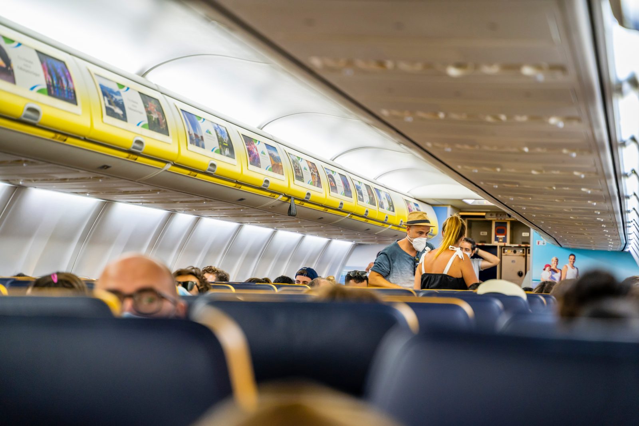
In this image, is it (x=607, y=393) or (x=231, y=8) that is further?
(x=231, y=8)

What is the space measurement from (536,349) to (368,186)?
22646mm

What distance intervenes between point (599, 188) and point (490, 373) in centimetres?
1087

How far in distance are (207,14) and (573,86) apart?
3.16m

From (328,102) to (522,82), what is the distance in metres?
11.0

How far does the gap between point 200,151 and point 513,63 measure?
856 cm

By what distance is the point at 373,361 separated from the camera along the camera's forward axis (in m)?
2.52

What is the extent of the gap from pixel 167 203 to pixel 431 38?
485 inches

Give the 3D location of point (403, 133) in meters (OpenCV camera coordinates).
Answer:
(1.03, -0.97, 7.98)

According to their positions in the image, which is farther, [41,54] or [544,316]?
[41,54]

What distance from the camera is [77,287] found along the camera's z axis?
13.2 ft

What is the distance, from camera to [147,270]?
2.93 m

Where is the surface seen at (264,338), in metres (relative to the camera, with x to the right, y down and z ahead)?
(-0.21, 0.48, 2.49)

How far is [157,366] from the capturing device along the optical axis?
1.44 meters

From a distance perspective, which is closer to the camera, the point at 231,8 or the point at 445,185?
the point at 231,8

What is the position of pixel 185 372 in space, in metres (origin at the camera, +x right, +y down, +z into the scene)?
(-0.29, 0.35, 1.42)

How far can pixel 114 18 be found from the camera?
11.0 meters

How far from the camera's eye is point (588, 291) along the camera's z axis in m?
2.47

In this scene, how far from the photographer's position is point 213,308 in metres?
2.65

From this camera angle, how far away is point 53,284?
13.2ft

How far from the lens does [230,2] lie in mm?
4250

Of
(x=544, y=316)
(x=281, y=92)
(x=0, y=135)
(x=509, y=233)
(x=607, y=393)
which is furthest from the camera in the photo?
(x=509, y=233)

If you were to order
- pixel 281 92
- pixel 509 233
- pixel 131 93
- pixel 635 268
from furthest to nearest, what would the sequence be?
pixel 509 233 > pixel 635 268 > pixel 281 92 > pixel 131 93
